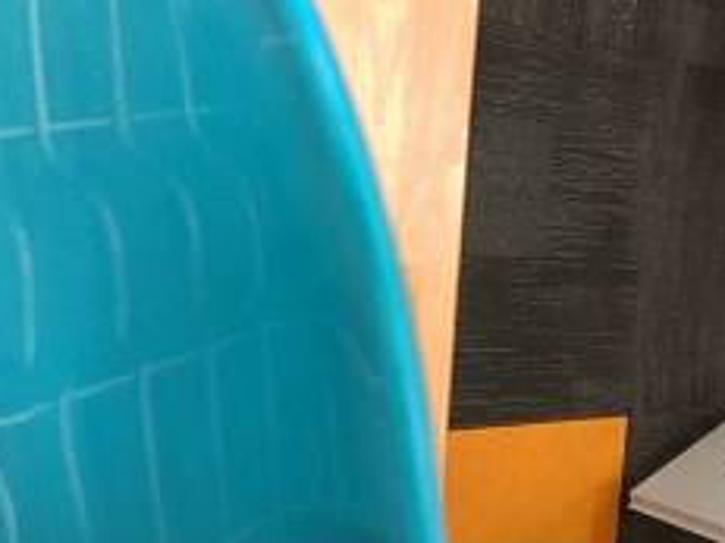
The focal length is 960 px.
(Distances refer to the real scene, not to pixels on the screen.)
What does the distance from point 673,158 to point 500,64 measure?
0.426m

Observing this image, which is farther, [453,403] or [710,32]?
[710,32]

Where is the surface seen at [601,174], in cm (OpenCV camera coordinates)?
(38.8, -15.9, 156.7)

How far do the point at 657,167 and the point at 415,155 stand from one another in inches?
52.31

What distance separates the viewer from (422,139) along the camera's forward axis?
41.6 cm

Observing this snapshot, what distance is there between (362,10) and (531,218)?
1.129m

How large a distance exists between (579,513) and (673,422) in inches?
10.45

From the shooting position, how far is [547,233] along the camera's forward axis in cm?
150.9

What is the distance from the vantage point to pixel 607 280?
5.234 ft

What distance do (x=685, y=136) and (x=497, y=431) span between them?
633 millimetres

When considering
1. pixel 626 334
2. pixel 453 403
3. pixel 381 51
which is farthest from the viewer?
pixel 626 334

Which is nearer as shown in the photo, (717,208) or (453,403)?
(453,403)

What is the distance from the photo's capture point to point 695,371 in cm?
175.1

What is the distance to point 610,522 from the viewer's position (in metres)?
1.647

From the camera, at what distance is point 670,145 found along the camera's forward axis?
1659 mm

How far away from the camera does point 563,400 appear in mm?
1559

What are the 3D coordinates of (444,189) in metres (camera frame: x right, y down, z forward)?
(0.036, -0.036, 0.426)

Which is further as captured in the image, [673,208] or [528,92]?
[673,208]

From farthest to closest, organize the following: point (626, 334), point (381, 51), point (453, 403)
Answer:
point (626, 334)
point (453, 403)
point (381, 51)

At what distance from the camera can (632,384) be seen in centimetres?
165.3

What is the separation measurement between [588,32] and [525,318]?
46.4 cm

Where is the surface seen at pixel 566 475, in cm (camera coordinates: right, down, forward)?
(33.0, 33.0, 157.1)

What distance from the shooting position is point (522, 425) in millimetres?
1511
